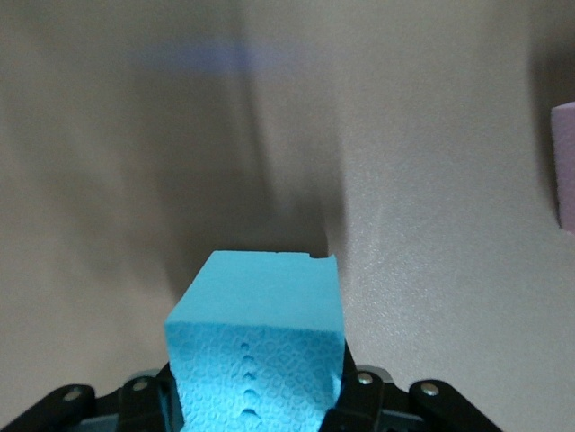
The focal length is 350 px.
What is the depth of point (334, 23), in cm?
14.7
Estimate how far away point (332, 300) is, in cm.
12.4
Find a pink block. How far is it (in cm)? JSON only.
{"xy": [560, 135], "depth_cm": 15.5}
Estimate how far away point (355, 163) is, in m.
0.16
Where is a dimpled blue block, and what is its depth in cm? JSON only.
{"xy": [254, 330], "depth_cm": 10.8}
